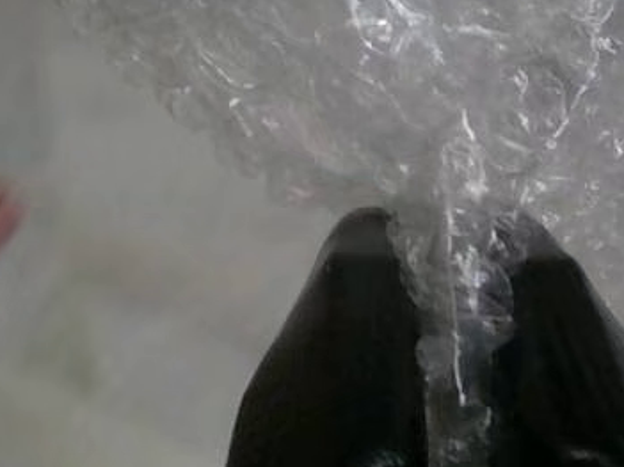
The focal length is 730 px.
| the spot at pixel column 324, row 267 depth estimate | 8.0 cm. |
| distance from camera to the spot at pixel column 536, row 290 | 7.1 cm. |
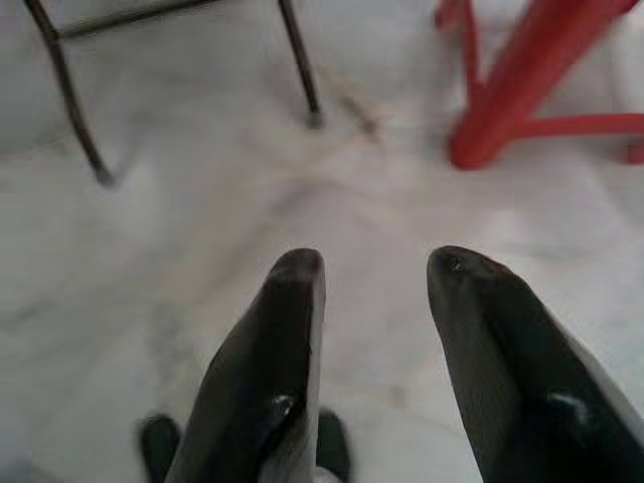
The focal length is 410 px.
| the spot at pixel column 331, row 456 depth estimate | 59.4 cm. |
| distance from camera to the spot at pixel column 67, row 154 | 82.2 cm. |
